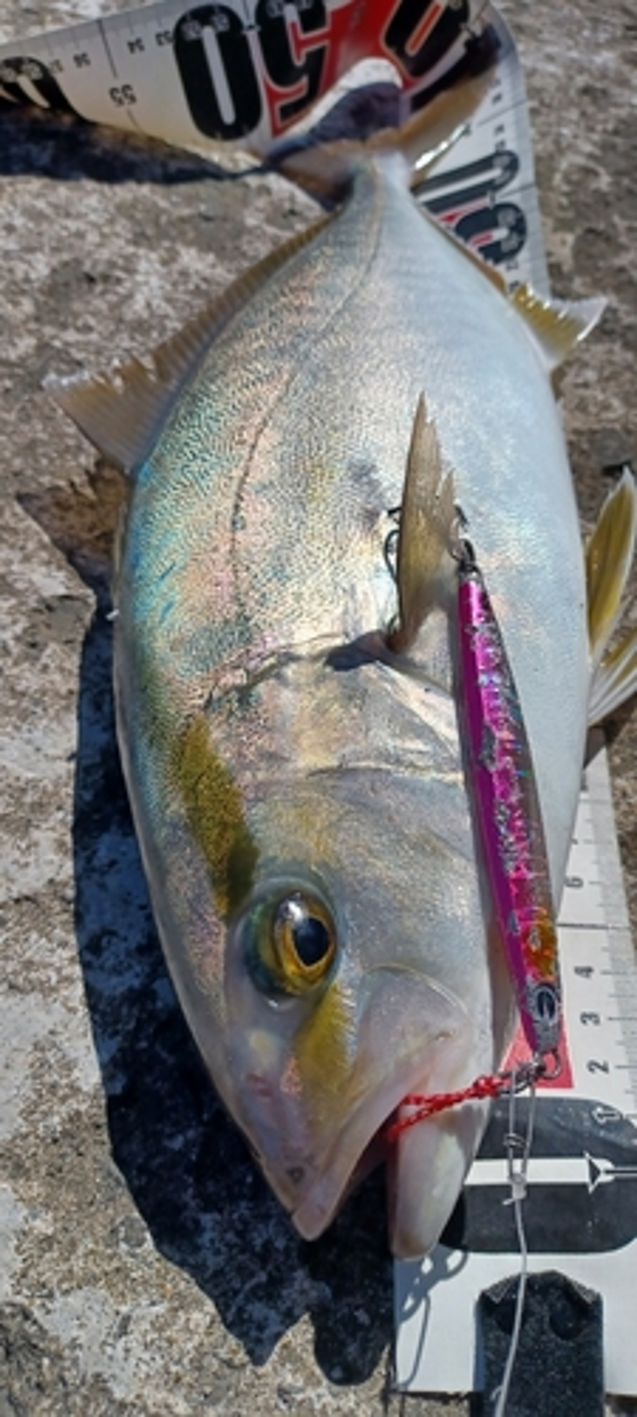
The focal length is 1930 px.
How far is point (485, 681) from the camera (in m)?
0.376
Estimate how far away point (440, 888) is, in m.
0.354
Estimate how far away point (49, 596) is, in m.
0.473
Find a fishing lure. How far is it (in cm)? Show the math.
Position in the image: (508, 811)
Edges: (462, 539), (547, 1055)
Size in pixels = sqrt((547 - 462)^2 + (1055 - 539)^2) = 523 px
Physical size: about 9.8 cm
Distance from the camera = focal length * physical size / size in pixels = 1930 * 9.8 / 523 = 36.2 cm
